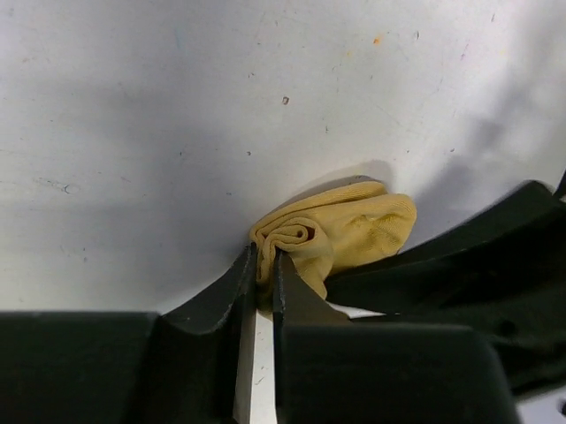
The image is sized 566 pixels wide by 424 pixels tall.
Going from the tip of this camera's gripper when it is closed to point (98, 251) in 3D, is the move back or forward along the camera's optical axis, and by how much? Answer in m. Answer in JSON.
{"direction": "back", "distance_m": 0.033}

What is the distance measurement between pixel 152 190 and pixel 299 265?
7.0 centimetres

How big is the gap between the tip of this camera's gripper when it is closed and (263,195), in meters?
0.026

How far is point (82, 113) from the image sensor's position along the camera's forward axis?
0.304ft

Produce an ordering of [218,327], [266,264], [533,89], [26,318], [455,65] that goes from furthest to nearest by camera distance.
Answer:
[533,89] → [455,65] → [266,264] → [218,327] → [26,318]

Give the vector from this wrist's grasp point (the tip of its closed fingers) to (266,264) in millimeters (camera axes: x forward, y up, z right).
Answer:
(-10, -2, 0)

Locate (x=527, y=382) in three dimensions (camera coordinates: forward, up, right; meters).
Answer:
(0.148, -0.073, 0.106)

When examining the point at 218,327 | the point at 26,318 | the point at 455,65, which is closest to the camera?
the point at 26,318

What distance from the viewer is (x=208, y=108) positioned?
0.363ft

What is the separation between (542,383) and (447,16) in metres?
0.161

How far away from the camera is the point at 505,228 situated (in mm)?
155

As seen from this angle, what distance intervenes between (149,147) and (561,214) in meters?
0.170

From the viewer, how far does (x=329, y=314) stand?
0.080 m

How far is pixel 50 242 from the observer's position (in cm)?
10.6

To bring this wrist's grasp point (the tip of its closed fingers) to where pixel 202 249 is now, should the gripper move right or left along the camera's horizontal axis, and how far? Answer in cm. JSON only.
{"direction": "left", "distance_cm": 2.6}

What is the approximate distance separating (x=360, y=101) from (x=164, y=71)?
8.0 cm

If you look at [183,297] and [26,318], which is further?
[183,297]

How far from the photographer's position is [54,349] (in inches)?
1.27

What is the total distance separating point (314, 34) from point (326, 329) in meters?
0.110

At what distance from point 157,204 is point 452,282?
0.146 metres

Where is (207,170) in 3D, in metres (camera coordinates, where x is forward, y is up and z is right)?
(0.122, 0.016, -0.026)

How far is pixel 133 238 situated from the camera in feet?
0.397

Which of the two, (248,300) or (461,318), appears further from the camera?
(461,318)

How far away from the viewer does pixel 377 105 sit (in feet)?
0.489

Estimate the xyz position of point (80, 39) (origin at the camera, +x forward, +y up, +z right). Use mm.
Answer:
(84, 43, -50)

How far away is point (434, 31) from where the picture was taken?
0.144 metres
